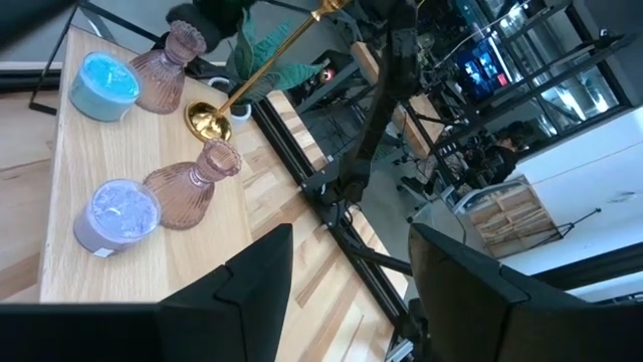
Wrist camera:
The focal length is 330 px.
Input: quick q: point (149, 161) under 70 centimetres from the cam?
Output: Yes.
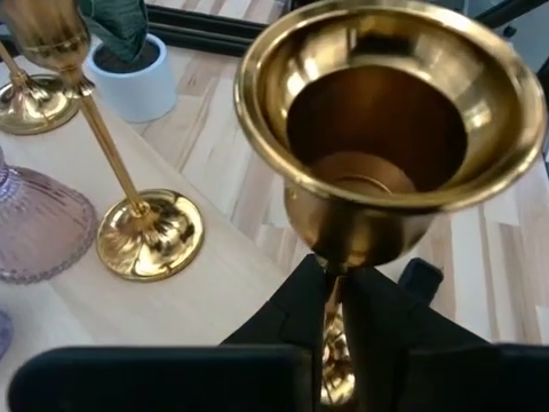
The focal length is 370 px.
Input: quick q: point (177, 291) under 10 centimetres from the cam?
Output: No.
